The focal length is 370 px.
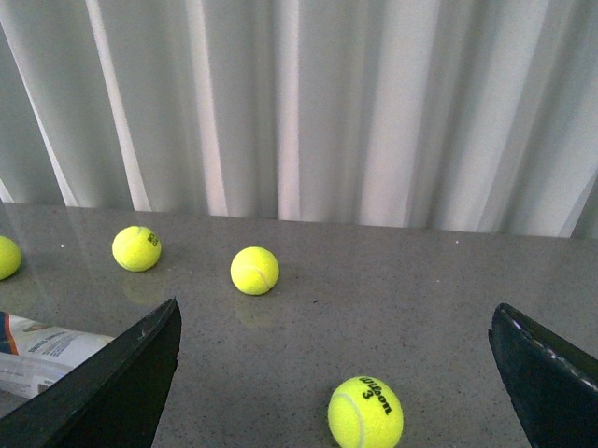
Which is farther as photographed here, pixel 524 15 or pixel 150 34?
pixel 150 34

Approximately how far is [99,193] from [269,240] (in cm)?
37.9

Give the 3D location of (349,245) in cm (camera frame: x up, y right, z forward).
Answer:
(-3.0, 8.8, 65.0)

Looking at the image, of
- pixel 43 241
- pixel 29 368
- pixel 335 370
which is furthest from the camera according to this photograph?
pixel 43 241

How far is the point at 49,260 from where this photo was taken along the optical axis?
0.59 m

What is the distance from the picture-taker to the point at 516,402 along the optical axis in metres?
0.09

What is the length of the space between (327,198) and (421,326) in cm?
31.5

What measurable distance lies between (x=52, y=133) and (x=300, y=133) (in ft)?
1.45

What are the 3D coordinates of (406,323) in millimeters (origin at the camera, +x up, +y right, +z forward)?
(-125, 141, 488)

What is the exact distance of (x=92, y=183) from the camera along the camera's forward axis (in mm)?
739

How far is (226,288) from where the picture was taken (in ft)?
1.78

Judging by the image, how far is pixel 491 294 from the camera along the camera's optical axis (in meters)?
0.55

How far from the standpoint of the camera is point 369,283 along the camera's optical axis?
56.2 cm

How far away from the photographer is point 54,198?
0.77m

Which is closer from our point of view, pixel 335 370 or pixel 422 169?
pixel 335 370

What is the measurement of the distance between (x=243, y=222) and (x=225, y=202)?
53 mm

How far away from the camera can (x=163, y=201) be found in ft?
2.45
